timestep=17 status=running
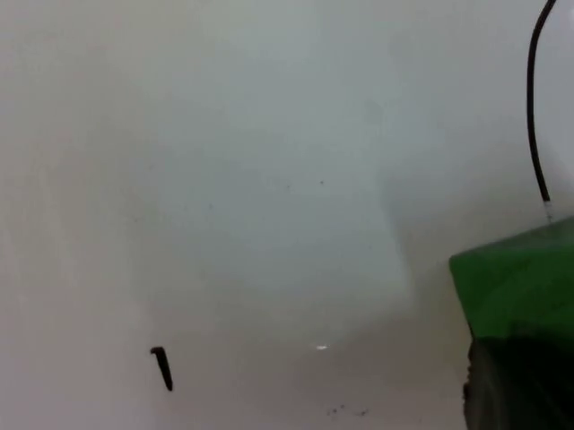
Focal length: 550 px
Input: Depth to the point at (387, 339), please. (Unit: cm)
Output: 14.7
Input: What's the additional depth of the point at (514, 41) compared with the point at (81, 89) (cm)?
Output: 3.2
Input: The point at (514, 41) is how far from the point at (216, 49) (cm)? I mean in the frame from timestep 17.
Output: 9.2
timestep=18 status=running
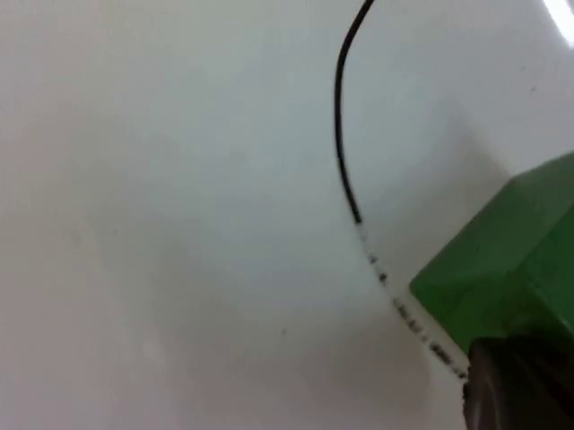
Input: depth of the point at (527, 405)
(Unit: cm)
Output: 8.8
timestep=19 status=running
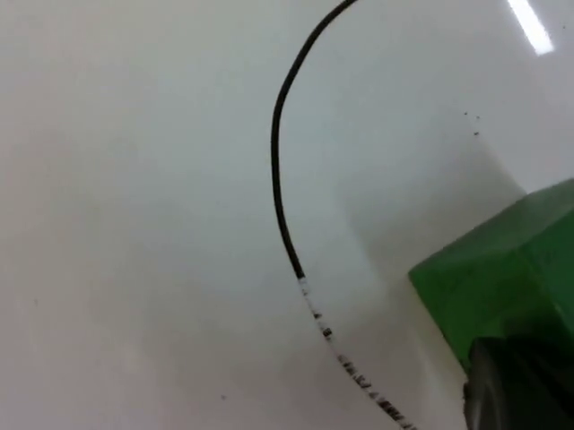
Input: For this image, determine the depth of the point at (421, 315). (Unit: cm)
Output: 16.4
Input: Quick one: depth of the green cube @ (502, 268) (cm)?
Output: 12.1
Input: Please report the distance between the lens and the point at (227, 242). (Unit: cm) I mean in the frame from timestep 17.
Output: 14.1
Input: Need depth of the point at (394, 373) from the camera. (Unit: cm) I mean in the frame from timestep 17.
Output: 14.6
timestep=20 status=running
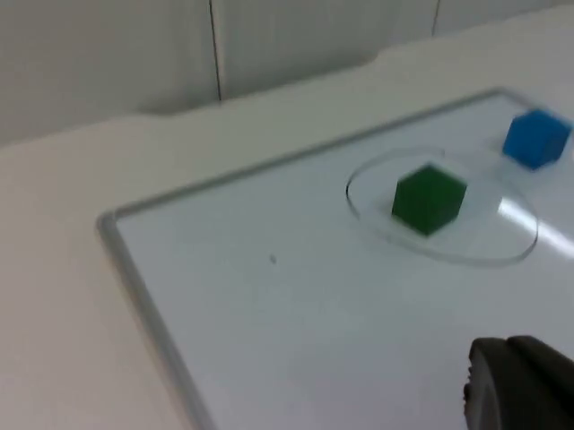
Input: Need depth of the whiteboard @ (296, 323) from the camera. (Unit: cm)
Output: 48.3
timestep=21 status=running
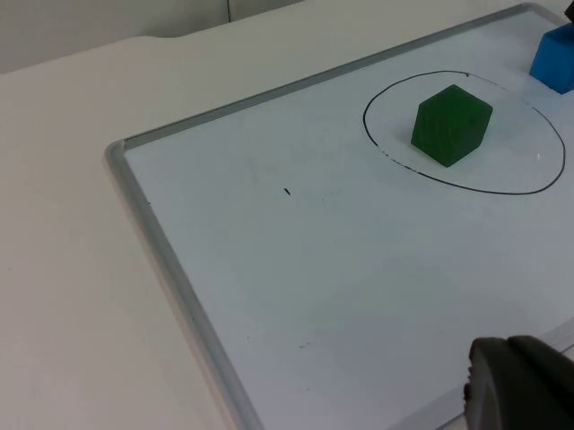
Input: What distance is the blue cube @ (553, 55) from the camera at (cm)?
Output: 60.8
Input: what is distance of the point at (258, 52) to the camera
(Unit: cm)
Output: 68.8
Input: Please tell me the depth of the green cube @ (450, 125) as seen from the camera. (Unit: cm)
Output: 51.2
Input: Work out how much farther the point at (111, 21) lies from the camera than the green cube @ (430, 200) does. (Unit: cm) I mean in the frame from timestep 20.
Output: 13.3
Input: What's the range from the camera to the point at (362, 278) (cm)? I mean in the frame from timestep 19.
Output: 16.3
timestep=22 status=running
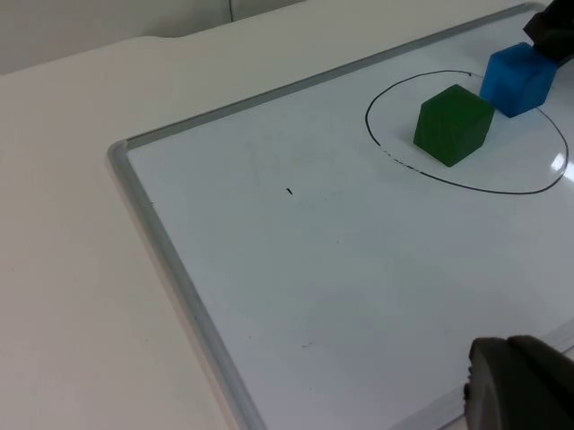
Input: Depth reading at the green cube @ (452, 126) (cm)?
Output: 51.3
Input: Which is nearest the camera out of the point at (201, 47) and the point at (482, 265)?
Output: point at (482, 265)
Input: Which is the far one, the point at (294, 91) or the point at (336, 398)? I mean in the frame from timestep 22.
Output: point at (294, 91)
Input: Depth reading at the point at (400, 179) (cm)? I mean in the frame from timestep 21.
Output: 53.5
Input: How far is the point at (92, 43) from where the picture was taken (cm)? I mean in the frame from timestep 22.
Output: 70.5
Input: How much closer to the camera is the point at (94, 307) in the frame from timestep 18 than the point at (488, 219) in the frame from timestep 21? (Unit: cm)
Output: 35.5
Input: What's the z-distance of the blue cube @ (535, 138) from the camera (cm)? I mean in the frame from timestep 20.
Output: 63.6
